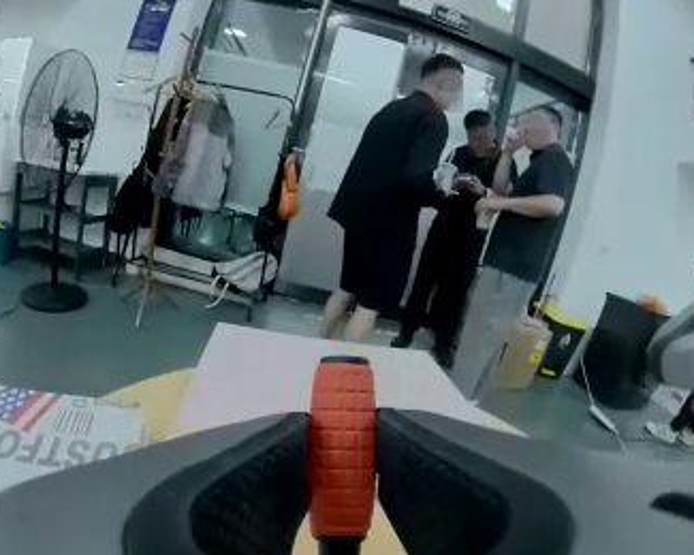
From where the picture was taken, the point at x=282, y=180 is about 200 cm away.
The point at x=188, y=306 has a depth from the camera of 202 cm.
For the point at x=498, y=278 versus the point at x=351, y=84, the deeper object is the point at x=351, y=84.
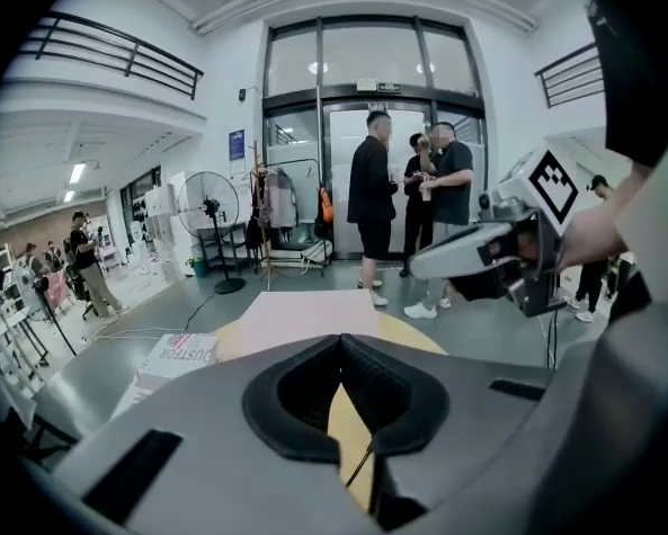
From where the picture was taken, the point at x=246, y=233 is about 227 cm away.
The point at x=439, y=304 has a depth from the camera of 151 cm.
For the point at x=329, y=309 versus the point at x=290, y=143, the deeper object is the point at x=290, y=143.
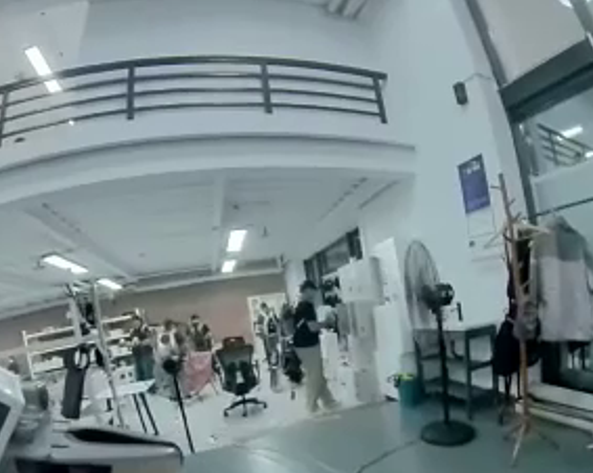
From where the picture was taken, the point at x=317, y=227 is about 520 cm away.
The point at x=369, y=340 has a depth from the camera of 328 cm.
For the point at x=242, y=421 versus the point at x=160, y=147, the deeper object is the point at x=242, y=421.
